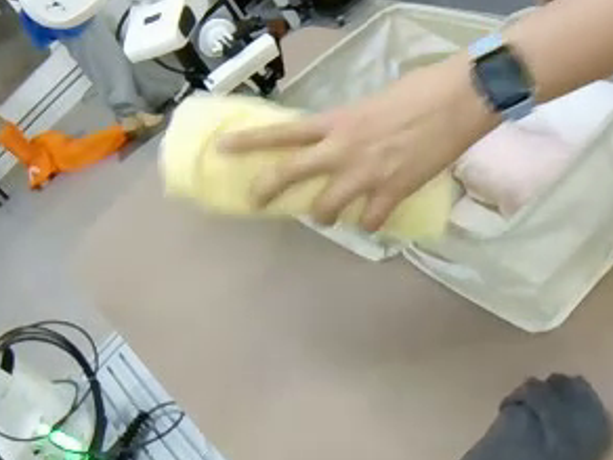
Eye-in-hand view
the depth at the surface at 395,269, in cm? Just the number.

81.2

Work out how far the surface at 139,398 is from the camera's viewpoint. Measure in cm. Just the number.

113.0

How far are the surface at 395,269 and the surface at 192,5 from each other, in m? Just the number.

0.347

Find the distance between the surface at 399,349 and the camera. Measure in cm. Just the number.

73.7

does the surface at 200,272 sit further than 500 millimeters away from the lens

Yes.

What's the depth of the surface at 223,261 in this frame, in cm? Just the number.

99.4

